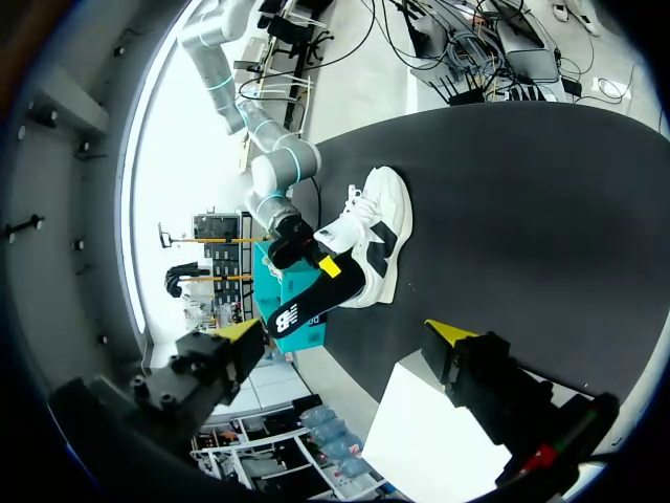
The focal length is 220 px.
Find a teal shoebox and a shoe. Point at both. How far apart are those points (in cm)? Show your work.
Teal shoebox: pixel (268, 290), depth ≈ 98.2 cm
Shoe: pixel (373, 227), depth ≈ 40.5 cm
Gap in the image plane ≈ 46.5 cm
Depth gap = 98.2 - 40.5 = 57.7 cm
Straight-line distance = √(gap in the image plane² + depth gap²) = √(46.5² + 57.7²) = 74.1 cm
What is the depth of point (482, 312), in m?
0.286
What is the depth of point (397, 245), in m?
0.423
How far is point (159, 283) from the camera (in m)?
2.583
